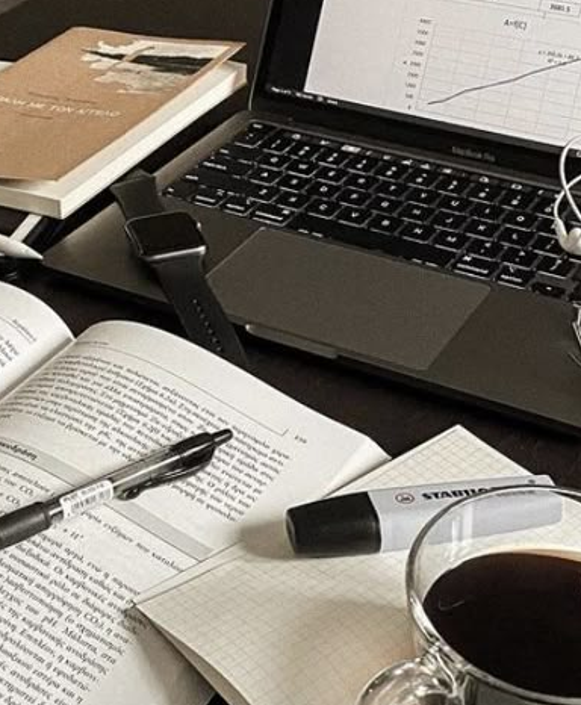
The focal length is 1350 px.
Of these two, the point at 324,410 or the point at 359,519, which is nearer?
the point at 359,519

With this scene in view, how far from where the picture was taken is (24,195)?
2.68ft

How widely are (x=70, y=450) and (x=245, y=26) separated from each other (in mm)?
561

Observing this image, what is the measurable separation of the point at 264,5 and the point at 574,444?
596 mm

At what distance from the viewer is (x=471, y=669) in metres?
0.44

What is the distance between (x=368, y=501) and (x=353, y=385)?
5.7 inches

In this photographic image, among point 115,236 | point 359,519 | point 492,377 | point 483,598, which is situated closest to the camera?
point 483,598

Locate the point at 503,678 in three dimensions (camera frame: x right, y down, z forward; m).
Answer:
(0.07, 0.11, 0.44)

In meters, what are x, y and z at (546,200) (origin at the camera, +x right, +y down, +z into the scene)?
(0.16, -0.09, 0.82)

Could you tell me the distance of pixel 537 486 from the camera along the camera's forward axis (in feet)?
1.72

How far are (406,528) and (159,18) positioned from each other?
65 cm

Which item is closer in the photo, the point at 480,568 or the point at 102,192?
the point at 480,568

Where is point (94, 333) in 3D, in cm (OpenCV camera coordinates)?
(-10, -1, 71)

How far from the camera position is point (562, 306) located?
73cm

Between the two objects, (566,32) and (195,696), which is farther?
(566,32)

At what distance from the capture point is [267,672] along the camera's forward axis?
51 centimetres

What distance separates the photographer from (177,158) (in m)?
0.89

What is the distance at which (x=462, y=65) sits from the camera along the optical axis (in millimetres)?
858

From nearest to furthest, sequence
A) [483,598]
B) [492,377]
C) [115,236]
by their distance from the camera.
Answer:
[483,598] < [492,377] < [115,236]

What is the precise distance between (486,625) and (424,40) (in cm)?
50

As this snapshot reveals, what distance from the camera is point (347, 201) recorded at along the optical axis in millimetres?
829

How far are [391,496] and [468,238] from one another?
26 centimetres

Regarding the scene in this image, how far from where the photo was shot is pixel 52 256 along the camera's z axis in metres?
0.79
